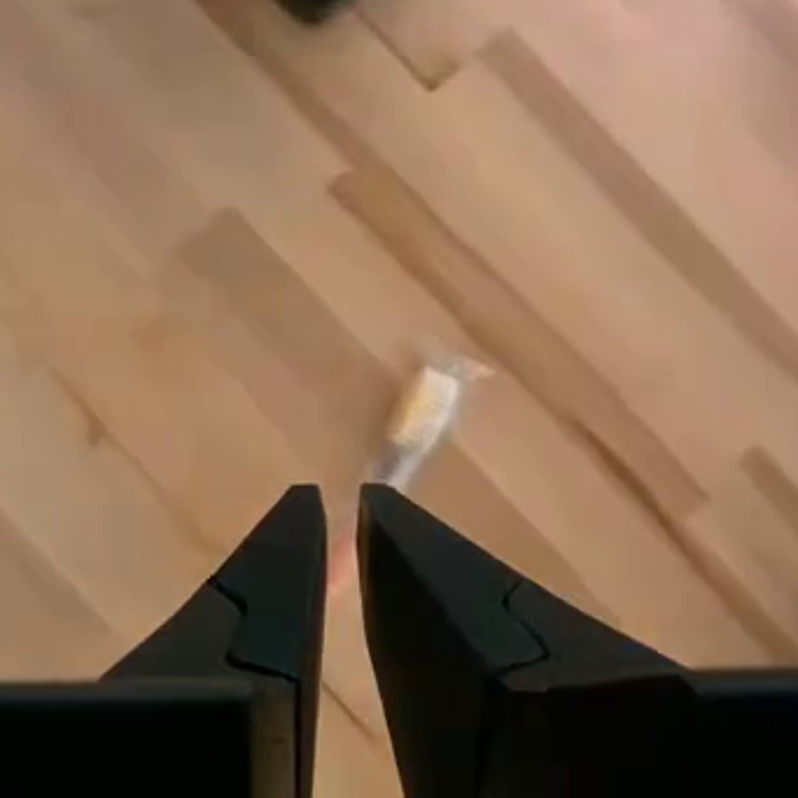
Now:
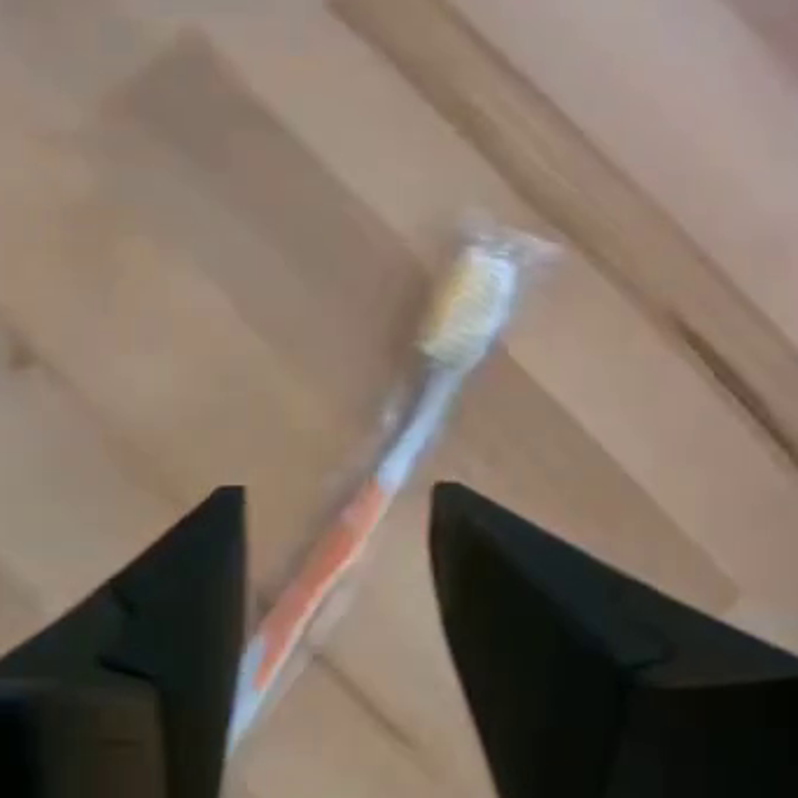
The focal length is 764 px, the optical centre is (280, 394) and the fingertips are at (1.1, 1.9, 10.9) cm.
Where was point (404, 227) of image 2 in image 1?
[379, 350]
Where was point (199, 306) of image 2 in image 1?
[228, 402]
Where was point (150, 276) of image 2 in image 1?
[193, 379]
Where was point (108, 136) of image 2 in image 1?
[166, 280]
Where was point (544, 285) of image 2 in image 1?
[481, 396]
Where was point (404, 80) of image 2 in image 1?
[382, 246]
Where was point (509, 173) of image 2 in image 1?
[458, 315]
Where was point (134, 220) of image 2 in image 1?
[183, 339]
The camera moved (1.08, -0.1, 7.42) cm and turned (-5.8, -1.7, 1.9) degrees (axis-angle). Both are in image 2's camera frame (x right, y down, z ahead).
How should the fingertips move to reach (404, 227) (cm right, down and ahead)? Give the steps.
Same point in image 1: (379, 350)
Lens distortion: small
Without the rotation = (379, 350) rotated by (5.8, 1.7, -1.9) degrees = (401, 268)
Parallax in y = 268 - 227 = 41 px
Pixels from centre = 268 - 394 = -126 px
Depth = (focal length · move down - pixels from centre · move ahead) / parallax = (764 · (-0.1) - (-126) · 7.42) / 41 = (-76.4 - (-934.92)) / 41 = 858.52 / 41 = 20.9 cm
Right of the camera = (x - centre x) · depth / focal length = (404 - 280) · 20.9 / 764 = 3.4 cm
Down from the camera = (y - centre y) · depth / focal length = (227 - 394) · 20.9 / 764 = -4.6 cm
Offset = (right, down, depth) - fingertips = (3.4, -4.6, 20.9) - (1.1, 1.9, 10.9) = (2.3, -6.5, 10.0) cm
Would closing now pinch that exact spot? no
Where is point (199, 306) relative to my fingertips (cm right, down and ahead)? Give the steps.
Same point in image 1: (228, 402)
Lens distortion: small
Without the rotation = (228, 402) rotated by (5.8, 1.7, -1.9) degrees = (250, 326)
Parallax in x = 250 - 199 = 51 px
Pixels from centre = 250 - 280 = -30 px
Depth = (focal length · move right - pixels from centre · move ahead) / parallax = (764 · 1.08 - (-30) · 7.42) / 51 = (825.12 - (-222.6)) / 51 = 1047.72 / 51 = 20.5 cm
Right of the camera = (x - centre x) · depth / focal length = (199 - 280) · 20.5 / 764 = -2.2 cm
Down from the camera = (y - centre y) · depth / focal length = (306 - 394) · 20.5 / 764 = -2.4 cm
Offset = (right, down, depth) - fingertips = (-2.2, -2.4, 20.5) - (1.1, 1.9, 10.9) = (-3.3, -4.3, 9.6) cm
Would closing now pinch that exact spot? no
